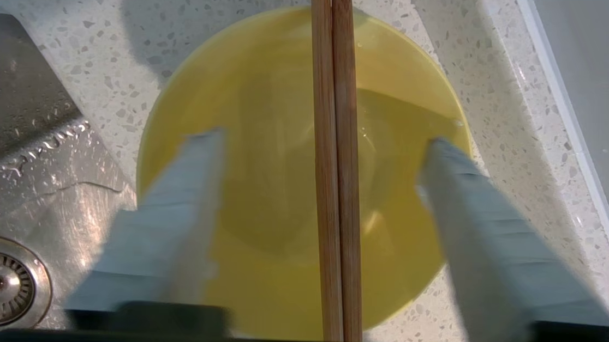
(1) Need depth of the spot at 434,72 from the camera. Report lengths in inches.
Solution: approx. 5.3 inches
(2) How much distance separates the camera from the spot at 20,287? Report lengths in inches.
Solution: approx. 14.5 inches
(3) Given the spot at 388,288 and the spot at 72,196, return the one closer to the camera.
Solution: the spot at 388,288
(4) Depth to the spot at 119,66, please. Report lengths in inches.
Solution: approx. 6.0 inches
